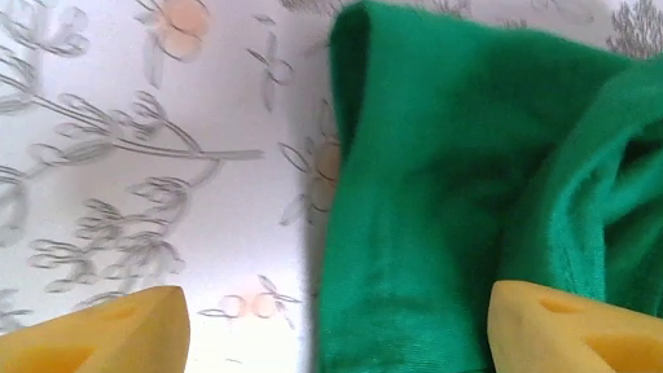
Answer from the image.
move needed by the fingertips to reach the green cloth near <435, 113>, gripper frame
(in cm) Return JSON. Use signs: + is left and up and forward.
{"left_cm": -2.7, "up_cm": 1.4, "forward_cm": 5.4}
